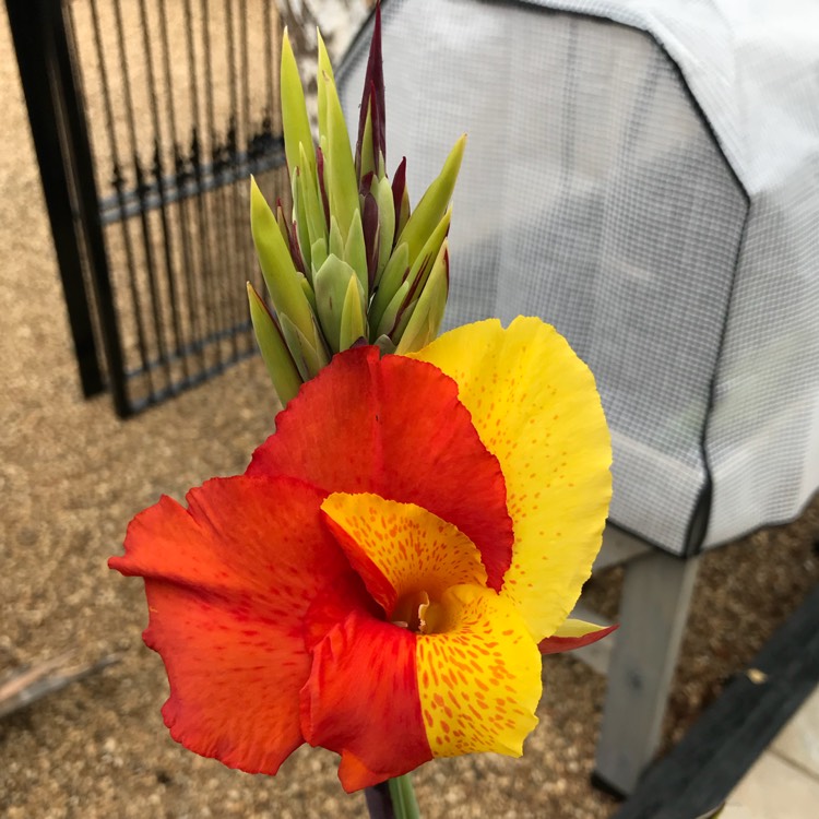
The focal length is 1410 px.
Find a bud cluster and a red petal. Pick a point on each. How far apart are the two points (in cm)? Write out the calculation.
Bud cluster: pixel (346, 236), depth ≈ 34.0 cm
Red petal: pixel (234, 612), depth ≈ 33.6 cm
Offset in the image plane ≈ 9.4 cm
Depth offset = 34.0 - 33.6 = 0.4 cm
Total distance = sqrt(offset in the image plane^2 + depth offset^2) = sqrt(9.4^2 + 0.4^2) = 9.4 cm
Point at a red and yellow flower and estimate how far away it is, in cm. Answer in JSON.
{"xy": [386, 559], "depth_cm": 35.2}
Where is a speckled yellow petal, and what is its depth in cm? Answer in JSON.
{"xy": [536, 453], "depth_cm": 35.7}
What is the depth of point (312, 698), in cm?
32.8
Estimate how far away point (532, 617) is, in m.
0.36
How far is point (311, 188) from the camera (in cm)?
34.4
